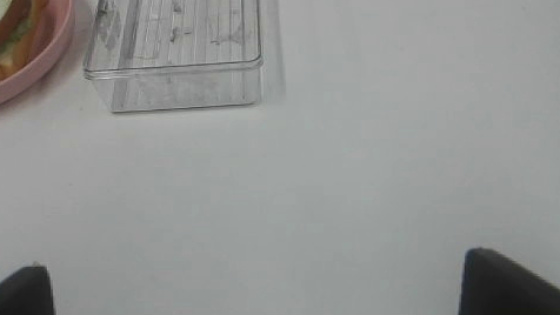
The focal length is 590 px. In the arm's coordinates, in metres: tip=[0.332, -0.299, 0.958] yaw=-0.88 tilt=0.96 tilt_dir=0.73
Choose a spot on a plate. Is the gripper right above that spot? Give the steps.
Plate: at (47, 49)
Going straight down, the gripper lands: below the image
Offset right in the image: about -0.169 m
Offset up in the image: about 0.293 m
Image right, in the arm's axes = (cos(yaw), sin(yaw)) = (cos(-0.88), sin(-0.88)) = (0.637, -0.771)
Image up, in the arm's axes = (-sin(yaw), cos(yaw)) = (0.771, 0.637)
Move = offset right * image right + offset up * image up = -0.169 * (0.637, -0.771) + 0.293 * (0.771, 0.637) = (0.118, 0.317) m
Target = tip + move = (0.332, -0.299) + (0.118, 0.317) = (0.450, 0.018) m
Length of the move = sqrt(0.118^2 + 0.317^2) = 0.338 m
Lined up (within 0.02 m)? 0.338 >= 0.02, so no
